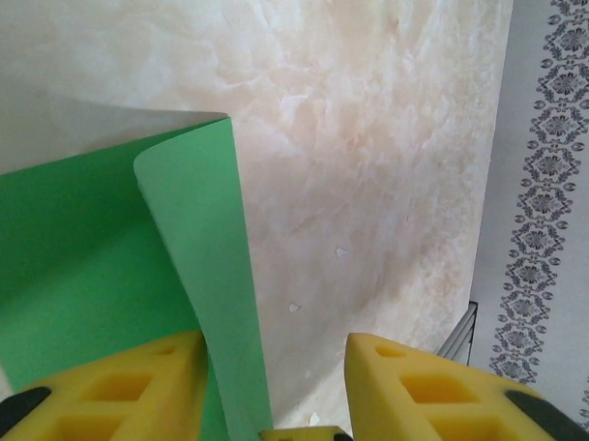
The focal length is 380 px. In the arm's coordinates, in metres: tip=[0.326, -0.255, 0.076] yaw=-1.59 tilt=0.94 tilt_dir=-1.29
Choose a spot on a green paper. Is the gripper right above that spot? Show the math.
Green paper: pixel (76, 281)
Spot straight below the gripper: (135, 288)
Gap right in the picture ~ -0.019 m
Gap up in the picture ~ 0.009 m
Picture right, in the arm's axes = (cos(yaw), sin(yaw)) = (cos(-1.59), sin(-1.59)) = (-0.019, -1.000)
Picture up, in the arm's axes = (-sin(yaw), cos(yaw)) = (1.000, -0.019)
Move = gap right * picture right + gap up * picture up = -0.019 * (-0.019, -1.000) + 0.009 * (1.000, -0.019) = (0.009, 0.019) m
New position = tip + move = (0.326, -0.255) + (0.009, 0.019) = (0.335, -0.236) m
Length of the move = sqrt(0.009**2 + 0.019**2) = 0.021 m
Lined up (within 0.02 m)? 0.021 >= 0.02, so no
